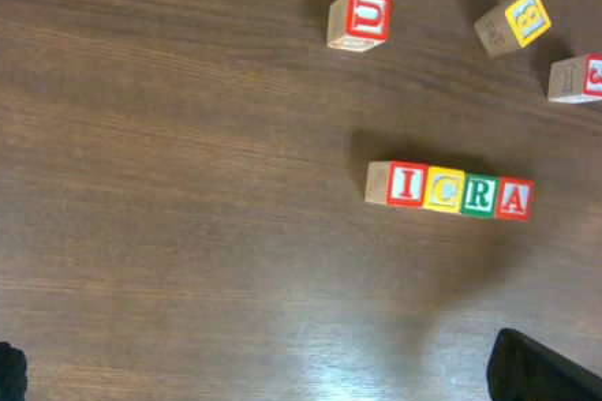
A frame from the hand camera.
whats the distance to the yellow block located at (444, 192) from the gripper fingers
(in cm)
about 26.5 cm
Estimate the vertical offset, in the end effector's frame, from the end-effector axis to the cube located at (584, 77). (in cm)
up by 1.6 cm
If the gripper were to line up with the cube located at (584, 77), would it shift left or right?
right
